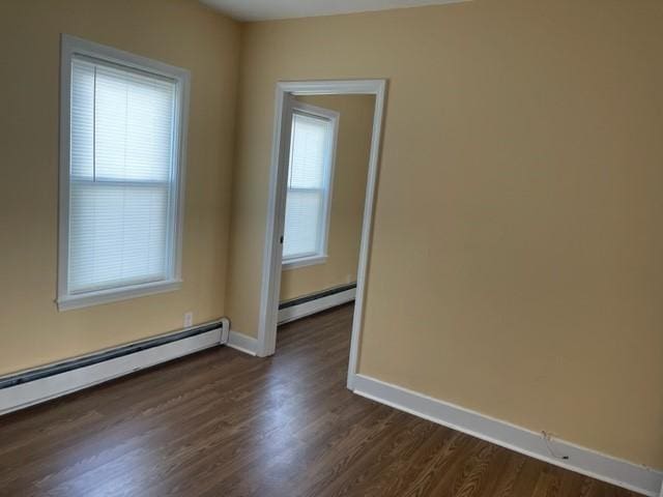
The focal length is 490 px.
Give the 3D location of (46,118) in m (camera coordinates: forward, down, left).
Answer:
(2.66, -0.70, 1.54)

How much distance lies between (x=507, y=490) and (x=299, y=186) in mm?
3207

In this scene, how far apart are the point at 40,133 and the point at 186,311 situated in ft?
5.34

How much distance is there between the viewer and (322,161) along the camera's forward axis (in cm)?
506

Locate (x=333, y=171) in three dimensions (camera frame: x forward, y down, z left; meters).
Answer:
(5.14, -0.80, -0.02)

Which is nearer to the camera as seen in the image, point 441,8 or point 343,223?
point 441,8

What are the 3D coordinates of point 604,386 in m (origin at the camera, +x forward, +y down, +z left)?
(2.62, 0.73, -1.45)

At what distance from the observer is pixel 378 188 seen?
318 cm

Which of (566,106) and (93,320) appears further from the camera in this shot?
(93,320)

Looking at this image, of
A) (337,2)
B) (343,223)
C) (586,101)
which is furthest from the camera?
(343,223)

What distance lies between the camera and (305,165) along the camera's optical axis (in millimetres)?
4840

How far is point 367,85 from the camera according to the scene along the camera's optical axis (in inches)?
125

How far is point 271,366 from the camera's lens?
374cm

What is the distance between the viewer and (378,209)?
10.5 feet

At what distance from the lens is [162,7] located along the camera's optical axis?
314 cm

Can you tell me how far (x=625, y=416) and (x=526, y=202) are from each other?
123cm

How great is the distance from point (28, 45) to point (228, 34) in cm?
146

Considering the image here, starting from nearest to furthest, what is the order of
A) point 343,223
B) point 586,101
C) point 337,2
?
1. point 586,101
2. point 337,2
3. point 343,223

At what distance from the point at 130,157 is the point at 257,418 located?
1.82 meters

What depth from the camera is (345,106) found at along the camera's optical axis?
5.11 m

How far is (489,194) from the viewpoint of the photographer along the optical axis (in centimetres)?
283

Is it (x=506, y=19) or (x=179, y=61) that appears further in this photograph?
(x=179, y=61)

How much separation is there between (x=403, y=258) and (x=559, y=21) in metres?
1.55
